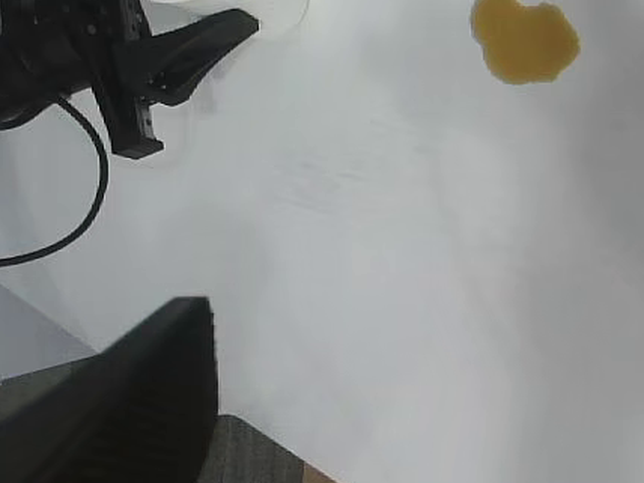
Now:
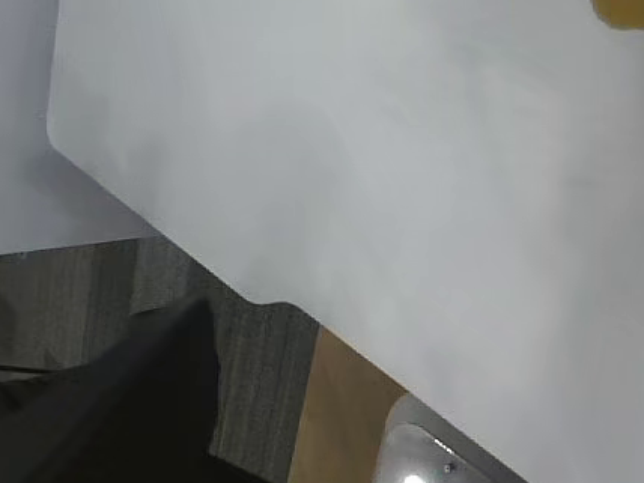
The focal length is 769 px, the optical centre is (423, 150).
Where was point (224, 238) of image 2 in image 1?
hidden
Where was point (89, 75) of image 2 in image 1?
[13, 195]
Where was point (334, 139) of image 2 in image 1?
[255, 231]
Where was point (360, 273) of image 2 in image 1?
[296, 371]
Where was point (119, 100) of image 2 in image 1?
[44, 216]
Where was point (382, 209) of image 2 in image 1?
[310, 300]
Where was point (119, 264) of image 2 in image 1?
hidden
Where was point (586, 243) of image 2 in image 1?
[514, 311]
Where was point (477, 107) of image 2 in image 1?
[390, 181]
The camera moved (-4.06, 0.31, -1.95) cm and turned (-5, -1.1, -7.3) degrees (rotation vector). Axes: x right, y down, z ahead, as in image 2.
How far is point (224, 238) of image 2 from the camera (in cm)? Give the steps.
In image 1: hidden, so can't triangulate
Depth by eye ≈ 58.7 cm
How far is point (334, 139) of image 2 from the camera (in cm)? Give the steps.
In image 1: (255, 231)
Lens distortion: small
With the camera's turn undone = (255, 231) rotated by (5, 1.1, 7.3) degrees = (266, 143)
Parallax in x = 266 - 334 = -68 px
Pixels from centre = 266 - 423 = -157 px
Depth = (focal length * move right - pixels from centre * move ahead) / parallax = (769 * (-4.06) - (-157) * (-1.95)) / (-68) = (-3122.14 - 306.15) / (-68) = -3428.29 / (-68) = 50.4 cm
